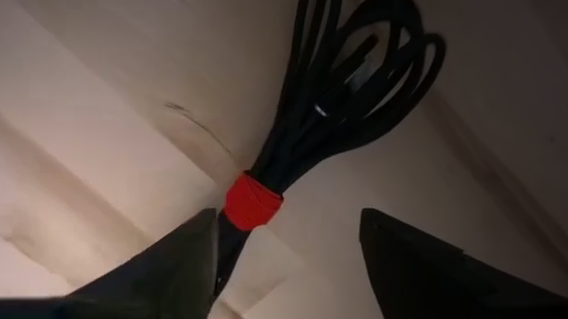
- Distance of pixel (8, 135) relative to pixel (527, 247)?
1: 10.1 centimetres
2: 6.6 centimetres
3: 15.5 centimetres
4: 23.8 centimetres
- 4
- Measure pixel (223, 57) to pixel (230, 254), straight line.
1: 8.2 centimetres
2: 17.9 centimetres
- 1
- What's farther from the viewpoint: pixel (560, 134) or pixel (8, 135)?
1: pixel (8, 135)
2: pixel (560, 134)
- 2
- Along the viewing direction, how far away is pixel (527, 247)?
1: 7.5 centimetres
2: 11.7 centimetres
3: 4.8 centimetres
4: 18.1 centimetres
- 4
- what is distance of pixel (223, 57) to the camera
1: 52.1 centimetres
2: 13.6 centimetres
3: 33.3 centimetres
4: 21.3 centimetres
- 2
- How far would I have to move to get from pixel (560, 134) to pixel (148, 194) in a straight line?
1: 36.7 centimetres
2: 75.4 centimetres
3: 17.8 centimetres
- 3
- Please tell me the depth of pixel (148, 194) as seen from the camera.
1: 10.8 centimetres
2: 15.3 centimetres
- 2
